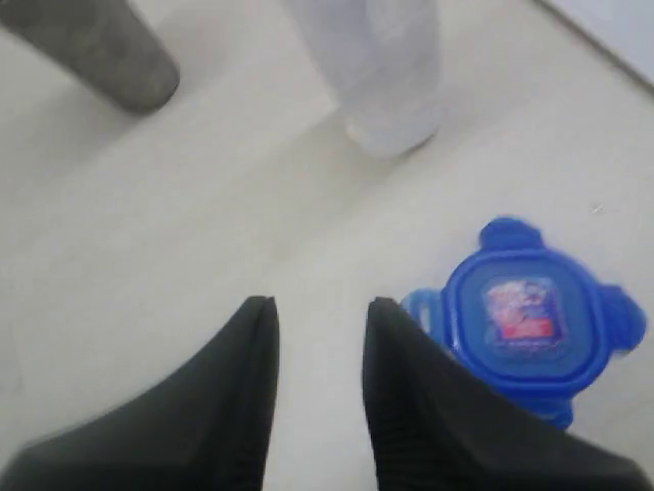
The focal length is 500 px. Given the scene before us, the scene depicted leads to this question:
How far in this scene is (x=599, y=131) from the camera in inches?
12.27

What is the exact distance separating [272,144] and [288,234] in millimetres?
73

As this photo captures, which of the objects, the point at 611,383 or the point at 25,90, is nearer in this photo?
the point at 611,383

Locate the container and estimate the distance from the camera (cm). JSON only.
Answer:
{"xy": [379, 72], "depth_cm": 25.6}

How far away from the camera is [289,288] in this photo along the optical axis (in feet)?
1.052

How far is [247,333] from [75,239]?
12.94 inches

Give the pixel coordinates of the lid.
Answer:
[527, 322]

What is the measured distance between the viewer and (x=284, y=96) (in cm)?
37.9

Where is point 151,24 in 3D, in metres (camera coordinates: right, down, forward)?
(-0.151, -0.173, 0.443)

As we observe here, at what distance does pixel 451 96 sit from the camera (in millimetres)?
346

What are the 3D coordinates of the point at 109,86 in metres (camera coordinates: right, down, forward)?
(-0.155, -0.098, 0.366)

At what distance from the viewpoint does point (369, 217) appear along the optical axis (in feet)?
1.070

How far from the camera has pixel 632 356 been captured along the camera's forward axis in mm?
265

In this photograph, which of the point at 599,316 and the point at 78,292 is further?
the point at 78,292

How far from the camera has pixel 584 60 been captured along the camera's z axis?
0.331 m

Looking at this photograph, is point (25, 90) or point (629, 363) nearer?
point (629, 363)

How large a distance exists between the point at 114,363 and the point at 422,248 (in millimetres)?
213

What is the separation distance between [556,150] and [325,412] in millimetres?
211

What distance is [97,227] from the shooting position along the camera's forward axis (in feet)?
1.228
